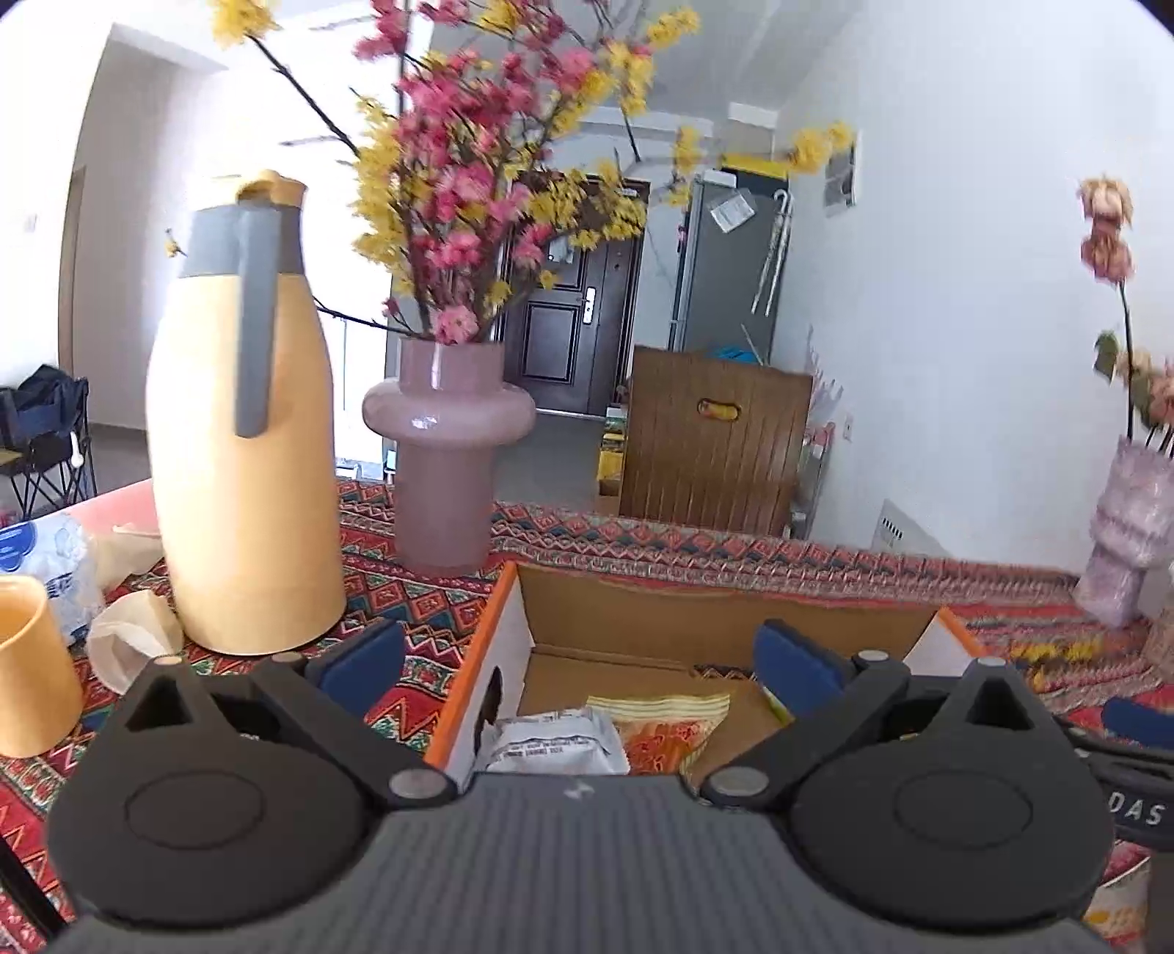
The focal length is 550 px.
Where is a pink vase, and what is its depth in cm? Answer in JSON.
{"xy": [445, 470], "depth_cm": 44.0}
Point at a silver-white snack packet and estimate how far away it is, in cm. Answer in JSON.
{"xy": [558, 742], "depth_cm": 22.1}
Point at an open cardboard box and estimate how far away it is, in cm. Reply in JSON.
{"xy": [705, 613], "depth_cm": 36.1}
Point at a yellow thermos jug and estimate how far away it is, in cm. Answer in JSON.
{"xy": [246, 456], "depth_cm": 27.6}
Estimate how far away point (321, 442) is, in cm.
32.8
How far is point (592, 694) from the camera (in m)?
0.34
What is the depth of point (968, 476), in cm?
106.3
